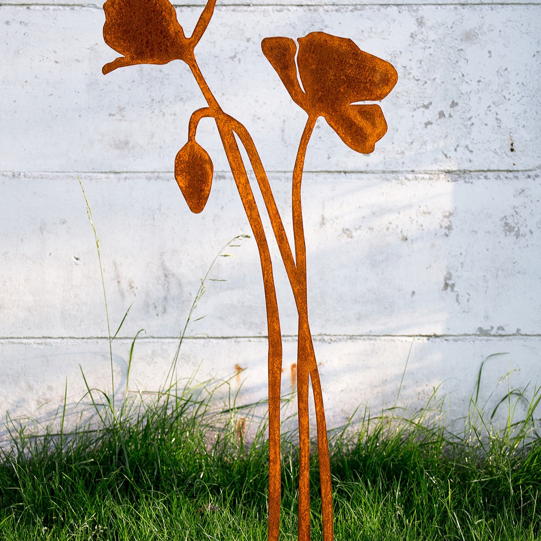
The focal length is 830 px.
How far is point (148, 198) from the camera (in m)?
2.065
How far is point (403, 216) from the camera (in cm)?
208.3
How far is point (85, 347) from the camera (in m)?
2.084
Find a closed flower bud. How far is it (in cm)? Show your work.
Location: (194, 175)
Opposite edges: (191, 139), (197, 213)
Apparent span = √((197 - 191)² + (213 - 139)²) = 74 px
Physical span ≈ 13.1 cm
Depth = focal length · physical span / apparent span = 830 · 13.1 / 74 = 146.9 cm
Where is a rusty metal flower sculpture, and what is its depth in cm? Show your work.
Location: (335, 84)
Opposite edges: (268, 37), (385, 126)
Apparent span = √((385 - 268)² + (126 - 37)²) = 147 px
Physical span ≈ 25.8 cm
Depth = focal length · physical span / apparent span = 830 · 25.8 / 147 = 145.7 cm
